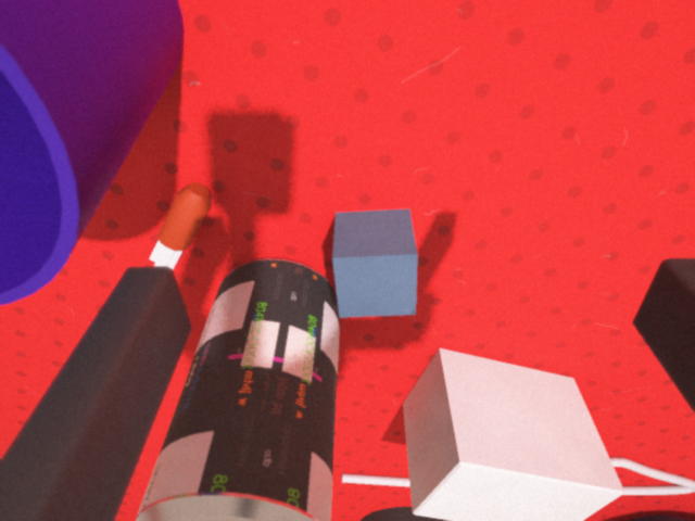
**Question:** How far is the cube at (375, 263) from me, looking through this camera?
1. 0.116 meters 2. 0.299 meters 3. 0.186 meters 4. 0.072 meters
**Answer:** 3

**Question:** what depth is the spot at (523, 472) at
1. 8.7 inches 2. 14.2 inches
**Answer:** 1

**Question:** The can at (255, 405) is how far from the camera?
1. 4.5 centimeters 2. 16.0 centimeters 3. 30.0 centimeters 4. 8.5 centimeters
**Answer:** 2

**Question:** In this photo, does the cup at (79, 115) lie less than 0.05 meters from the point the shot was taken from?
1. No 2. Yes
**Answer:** 1

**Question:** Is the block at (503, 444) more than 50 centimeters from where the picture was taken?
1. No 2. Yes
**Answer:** 1

